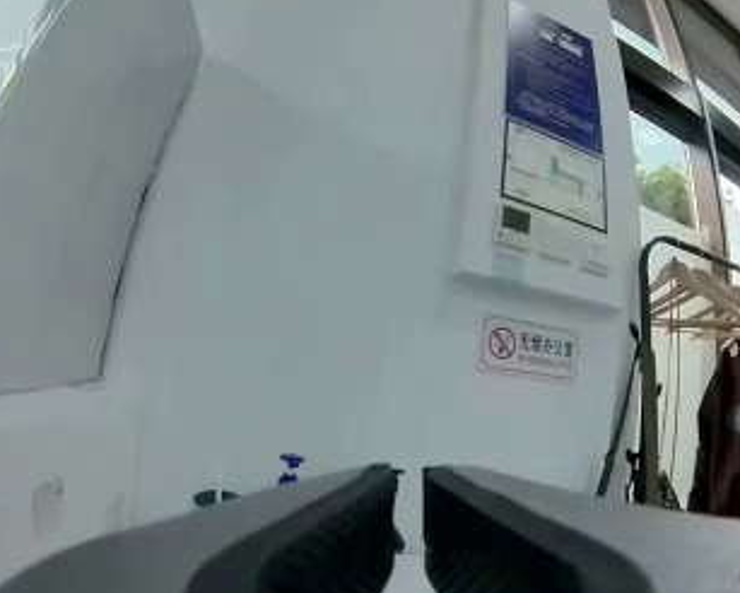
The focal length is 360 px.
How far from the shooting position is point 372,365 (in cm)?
66.1

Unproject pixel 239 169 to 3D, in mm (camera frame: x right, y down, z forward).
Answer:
(-252, -241, 665)

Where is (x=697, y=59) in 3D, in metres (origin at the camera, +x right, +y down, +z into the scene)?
(2.402, -1.801, 1.775)

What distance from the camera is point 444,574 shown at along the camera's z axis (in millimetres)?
84

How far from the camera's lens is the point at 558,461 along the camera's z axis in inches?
27.60

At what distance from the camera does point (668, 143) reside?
1.488 meters

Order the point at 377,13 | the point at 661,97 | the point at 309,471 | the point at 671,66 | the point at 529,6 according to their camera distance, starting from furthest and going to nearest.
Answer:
the point at 671,66, the point at 661,97, the point at 529,6, the point at 377,13, the point at 309,471

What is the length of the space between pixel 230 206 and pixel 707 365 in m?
1.789

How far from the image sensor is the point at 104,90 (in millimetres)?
408

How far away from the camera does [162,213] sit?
2.052 feet

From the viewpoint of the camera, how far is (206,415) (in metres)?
0.593

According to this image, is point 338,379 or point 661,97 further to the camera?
point 661,97

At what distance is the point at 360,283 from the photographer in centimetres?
67.9

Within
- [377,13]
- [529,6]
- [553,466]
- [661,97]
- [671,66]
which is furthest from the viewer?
[671,66]

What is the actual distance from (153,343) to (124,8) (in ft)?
1.705

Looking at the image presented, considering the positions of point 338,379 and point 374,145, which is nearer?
point 338,379

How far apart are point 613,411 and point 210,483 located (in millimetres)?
858

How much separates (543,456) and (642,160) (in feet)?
5.127

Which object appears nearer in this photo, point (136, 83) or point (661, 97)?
point (136, 83)

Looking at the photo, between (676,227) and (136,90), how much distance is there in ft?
6.543

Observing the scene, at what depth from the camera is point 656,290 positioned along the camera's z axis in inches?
32.65

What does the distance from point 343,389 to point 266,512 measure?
0.584m

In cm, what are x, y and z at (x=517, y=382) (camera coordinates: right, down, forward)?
(30.6, 18.2, 71.1)
